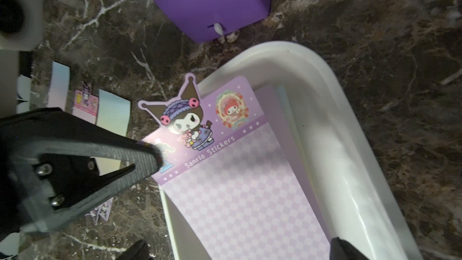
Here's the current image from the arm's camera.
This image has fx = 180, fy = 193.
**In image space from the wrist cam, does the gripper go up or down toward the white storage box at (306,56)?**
up

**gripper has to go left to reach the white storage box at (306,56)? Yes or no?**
no

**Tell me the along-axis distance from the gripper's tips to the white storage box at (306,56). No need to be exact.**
6 cm

